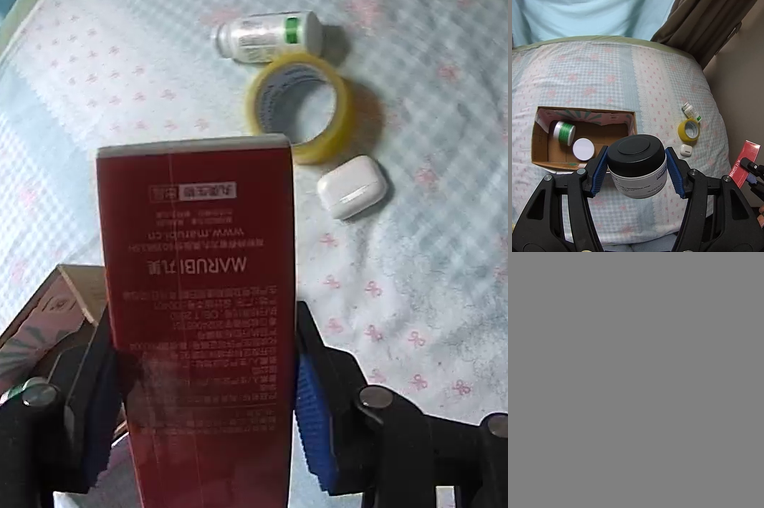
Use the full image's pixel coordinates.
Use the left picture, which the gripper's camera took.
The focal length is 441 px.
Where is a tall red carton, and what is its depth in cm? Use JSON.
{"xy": [199, 286], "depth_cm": 9.4}
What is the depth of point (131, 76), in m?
0.529
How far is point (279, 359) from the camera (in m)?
0.096
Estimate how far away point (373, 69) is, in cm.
37.9
